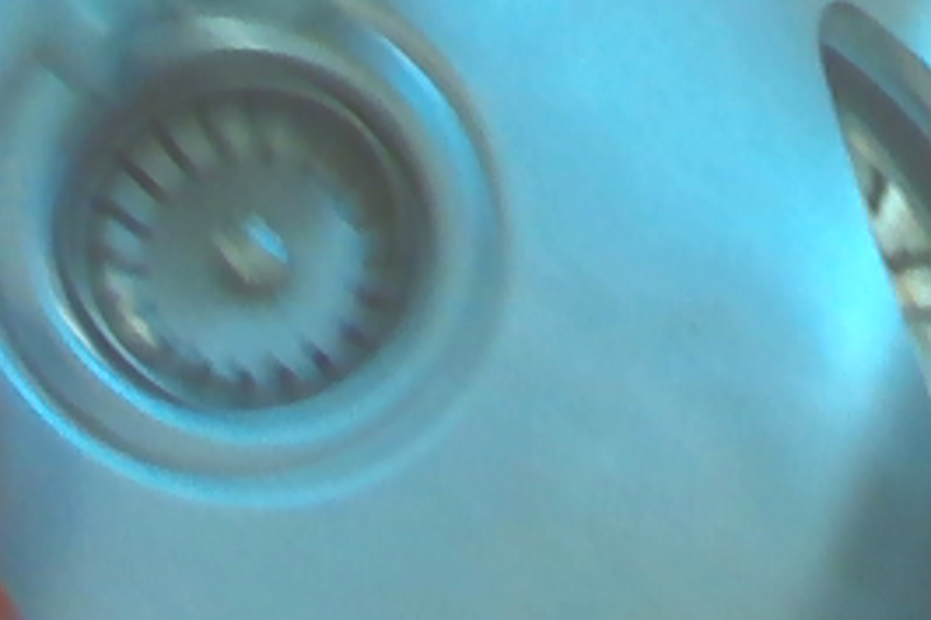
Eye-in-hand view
**Question:** Would you say the drain at (x=246, y=225) is wider than 2 inches? Write 1 for yes and 0 for no.
**Answer:** 1

**Question:** Depth estimate for the drain at (x=246, y=225), please. I need it in inches. Number only.
**Answer:** 19.4

